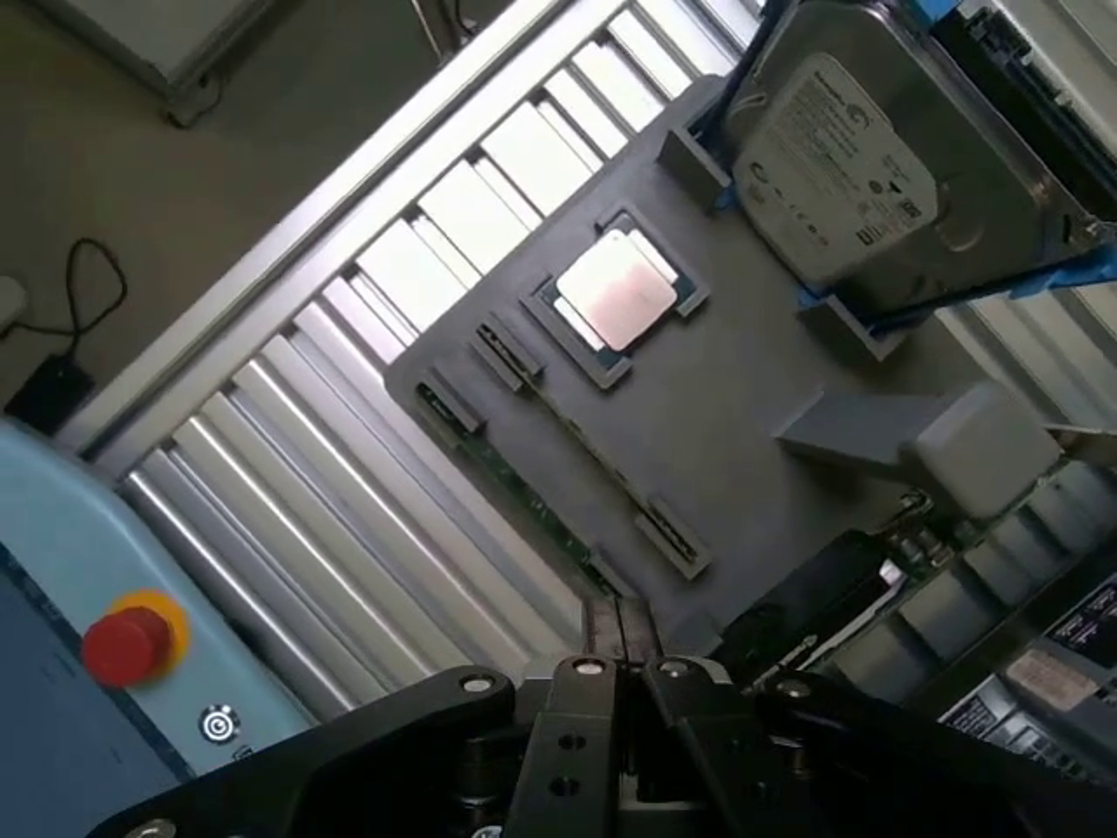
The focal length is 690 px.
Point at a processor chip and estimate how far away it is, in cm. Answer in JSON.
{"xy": [615, 287], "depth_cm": 29.8}
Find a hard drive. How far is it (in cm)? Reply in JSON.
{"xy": [885, 131], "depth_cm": 19.1}
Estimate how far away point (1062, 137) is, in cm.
16.1
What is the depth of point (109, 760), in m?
0.296
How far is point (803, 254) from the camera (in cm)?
28.5
